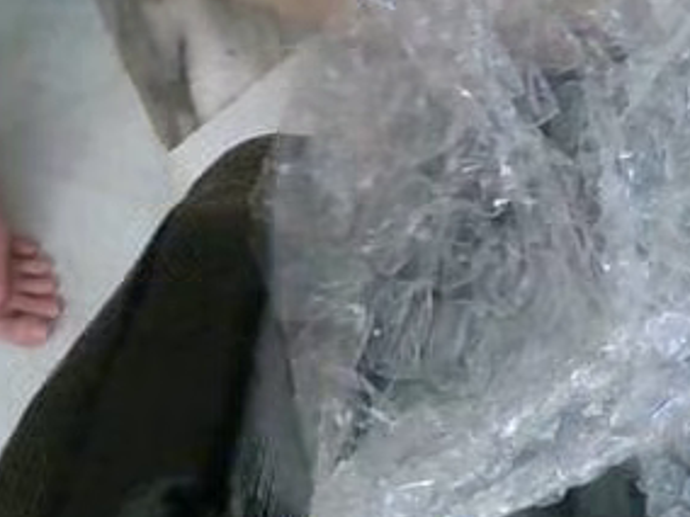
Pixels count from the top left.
**How far is the point at (112, 226) from where the picture was taken, in centimetres?**
91 centimeters.

**How far from the camera would you say the point at (224, 125) is, in centimetres?**
90 centimeters.

**How far does the point at (112, 226) sit from the point at (168, 105), in centimetres?**
12 centimeters.

**Give me the range from the camera to the point at (168, 105). Report lengths in centimetres.**
92 centimeters.

**What distance is the point at (132, 40) from the camera at, in centimetres?**
95 centimeters.

**Distance from the point at (132, 40) to the point at (224, 125), in centimetres?**
14 centimeters.

